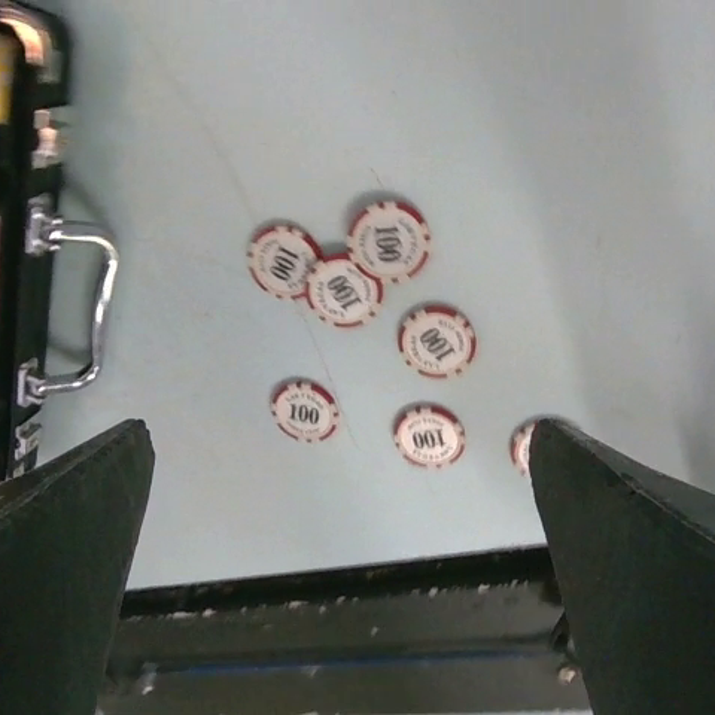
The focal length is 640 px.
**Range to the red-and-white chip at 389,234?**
around 31.1cm

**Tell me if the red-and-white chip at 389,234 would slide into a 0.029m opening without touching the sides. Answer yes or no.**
no

